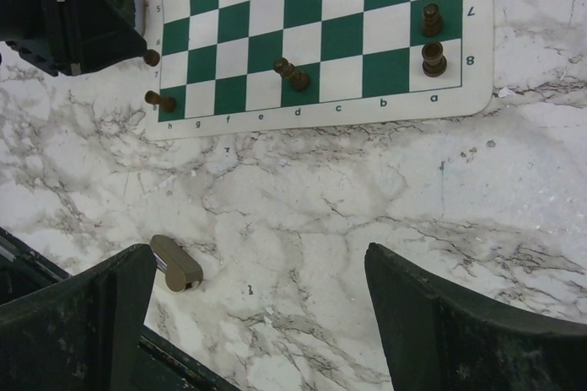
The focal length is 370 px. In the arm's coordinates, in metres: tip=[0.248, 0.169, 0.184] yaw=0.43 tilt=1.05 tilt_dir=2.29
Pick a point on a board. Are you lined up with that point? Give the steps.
Board: pixel (352, 41)
Going straight down, the gripper lands at: (358, 246)
Offset right in the picture ~ 0.002 m
Offset up in the picture ~ 0.172 m
Picture right, in the arm's axes = (cos(yaw), sin(yaw)) = (cos(0.43), sin(0.43)) = (0.909, 0.417)
Picture up, in the arm's axes = (-sin(yaw), cos(yaw)) = (-0.417, 0.909)
Move = offset right * picture right + offset up * picture up = 0.002 * (0.909, 0.417) + 0.172 * (-0.417, 0.909) = (-0.070, 0.157) m
Goal = tip + move = (0.248, 0.169) + (-0.070, 0.157) = (0.178, 0.326) m
Length of the move = sqrt((-0.070)**2 + 0.157**2) = 0.172 m
Lined up (within 0.02 m)? 0.172 >= 0.02, so no
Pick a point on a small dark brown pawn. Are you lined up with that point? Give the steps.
Small dark brown pawn: pixel (433, 59)
Going straight down, the gripper lands at: (358, 246)
Offset right in the picture ~ 0.065 m
Offset up in the picture ~ 0.128 m
Picture right, in the arm's axes = (cos(yaw), sin(yaw)) = (cos(0.43), sin(0.43)) = (0.909, 0.417)
Picture up, in the arm's axes = (-sin(yaw), cos(yaw)) = (-0.417, 0.909)
Move = offset right * picture right + offset up * picture up = 0.065 * (0.909, 0.417) + 0.128 * (-0.417, 0.909) = (0.006, 0.143) m
Goal = tip + move = (0.248, 0.169) + (0.006, 0.143) = (0.254, 0.312) m
Length of the move = sqrt(0.006**2 + 0.143**2) = 0.143 m
Lined up (within 0.02 m)? 0.143 >= 0.02, so no
